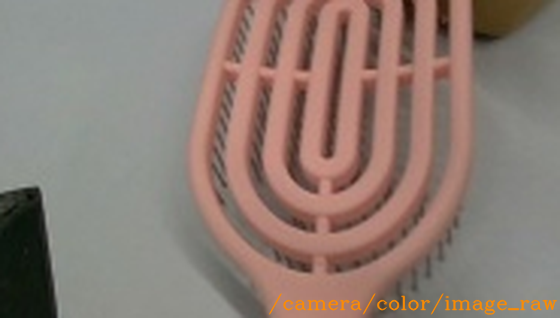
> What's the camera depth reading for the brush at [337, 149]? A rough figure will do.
Its depth is about 7 inches.
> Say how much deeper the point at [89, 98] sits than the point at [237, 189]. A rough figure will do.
Estimated 2 inches.
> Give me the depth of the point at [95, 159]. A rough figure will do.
Maybe 8 inches.
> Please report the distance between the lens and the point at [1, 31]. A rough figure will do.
It's about 10 inches away.
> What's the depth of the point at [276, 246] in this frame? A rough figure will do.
The camera is 6 inches from the point at [276, 246].
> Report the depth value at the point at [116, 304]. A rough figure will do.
Estimated at 7 inches.
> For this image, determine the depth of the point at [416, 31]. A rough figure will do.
Close to 7 inches.
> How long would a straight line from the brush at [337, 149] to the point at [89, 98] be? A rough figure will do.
I'd say 4 inches.
